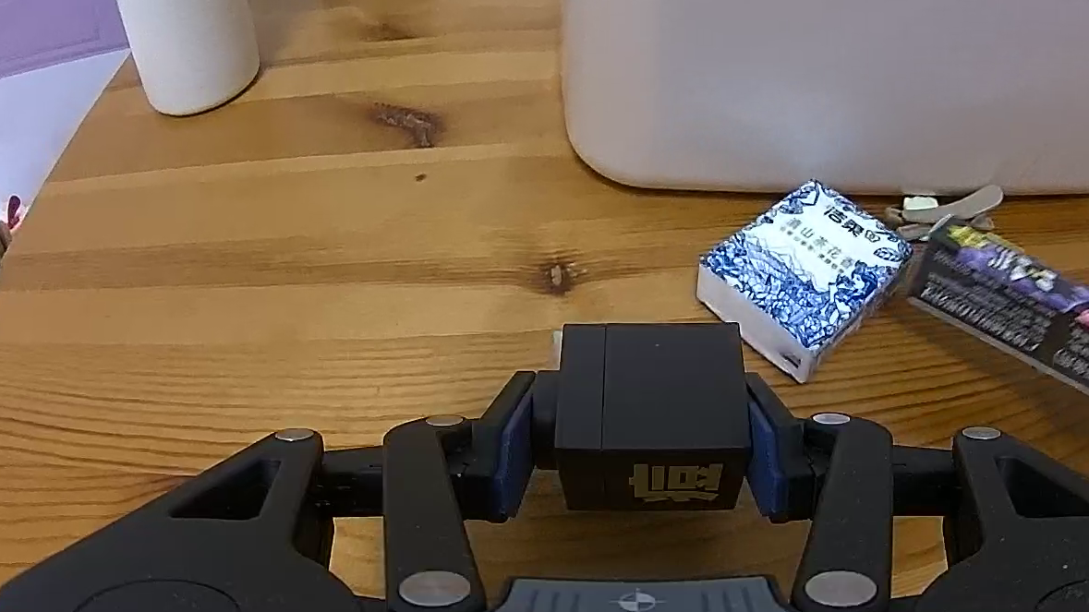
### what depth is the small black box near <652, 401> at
129 mm

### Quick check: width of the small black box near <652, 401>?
36 mm

